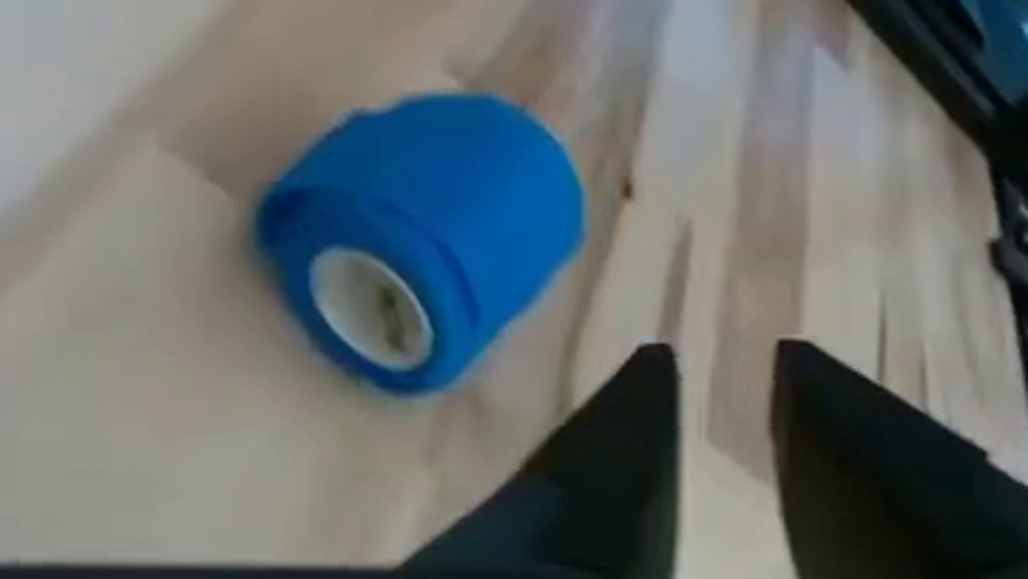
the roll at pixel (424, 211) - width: 70 mm.
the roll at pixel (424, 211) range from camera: 186 mm.
